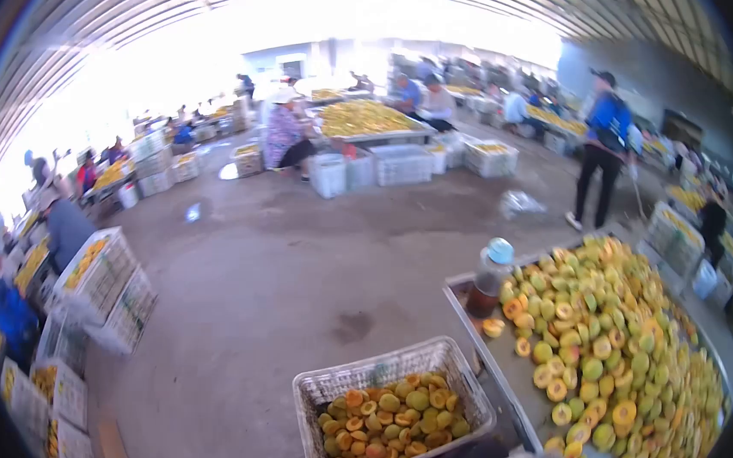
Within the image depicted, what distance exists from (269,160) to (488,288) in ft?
8.180

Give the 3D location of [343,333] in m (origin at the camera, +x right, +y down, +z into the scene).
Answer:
(-0.109, 0.483, 1.148)

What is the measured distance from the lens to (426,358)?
0.840 m

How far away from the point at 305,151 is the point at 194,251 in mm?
1417

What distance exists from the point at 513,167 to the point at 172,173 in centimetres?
400.9

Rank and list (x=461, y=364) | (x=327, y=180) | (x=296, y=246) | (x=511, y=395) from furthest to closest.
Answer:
(x=327, y=180) > (x=296, y=246) > (x=461, y=364) > (x=511, y=395)

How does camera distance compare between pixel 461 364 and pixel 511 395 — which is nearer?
pixel 511 395

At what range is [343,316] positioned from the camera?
3.999ft

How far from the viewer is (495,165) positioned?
2.461 metres

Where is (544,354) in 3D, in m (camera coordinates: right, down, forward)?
(0.492, 0.344, 0.544)

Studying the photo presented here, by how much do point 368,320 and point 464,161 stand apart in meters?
2.205

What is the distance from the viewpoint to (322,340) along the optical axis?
1120 mm

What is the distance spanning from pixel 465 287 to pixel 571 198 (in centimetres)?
216.5

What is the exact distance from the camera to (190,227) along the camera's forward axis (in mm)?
1941

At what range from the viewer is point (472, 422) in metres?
0.649

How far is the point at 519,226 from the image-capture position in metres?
1.881

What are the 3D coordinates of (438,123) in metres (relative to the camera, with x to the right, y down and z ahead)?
(0.864, -1.266, 2.905)

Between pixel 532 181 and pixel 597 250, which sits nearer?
pixel 597 250

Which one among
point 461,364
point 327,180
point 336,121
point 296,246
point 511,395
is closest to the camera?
point 511,395

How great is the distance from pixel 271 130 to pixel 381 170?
1242mm

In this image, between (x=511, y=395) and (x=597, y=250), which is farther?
(x=597, y=250)

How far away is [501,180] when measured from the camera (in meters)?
2.426

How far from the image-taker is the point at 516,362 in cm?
61.6
